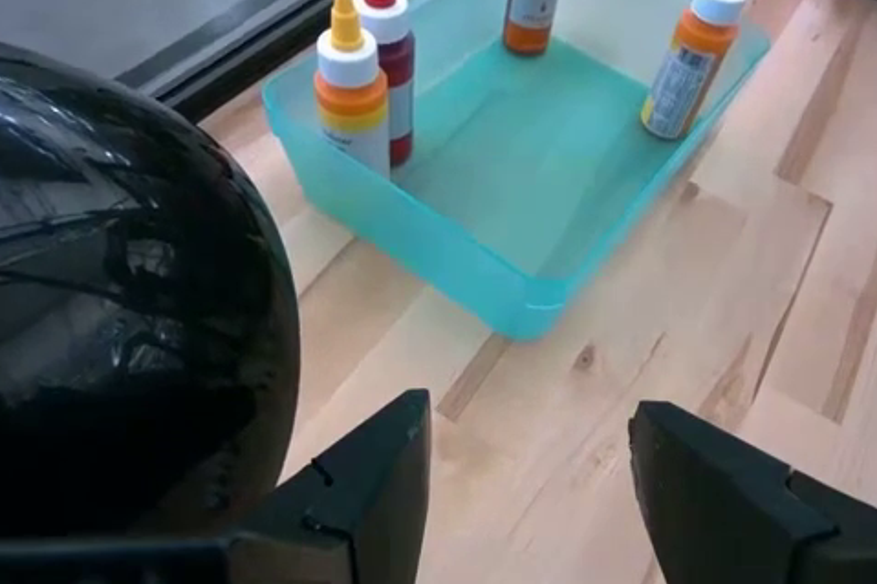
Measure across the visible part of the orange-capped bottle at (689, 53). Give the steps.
Real size ≈ 3.1 cm
Edges: (671, 44), (718, 68)
Size in pixels = √((718 - 671)² + (68 - 44)²) = 53 px
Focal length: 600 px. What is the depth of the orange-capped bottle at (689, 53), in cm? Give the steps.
Distance = focal length × real size / size in pixels = 600 × 3.1 / 53 = 35.1 cm
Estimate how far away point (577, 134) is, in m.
0.392
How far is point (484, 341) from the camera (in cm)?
30.4
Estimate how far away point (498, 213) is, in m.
0.350
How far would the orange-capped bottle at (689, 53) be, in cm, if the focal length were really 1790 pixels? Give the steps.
Distance = focal length × real size / size in pixels = 1790 × 3.1 / 53 = 104.7 cm
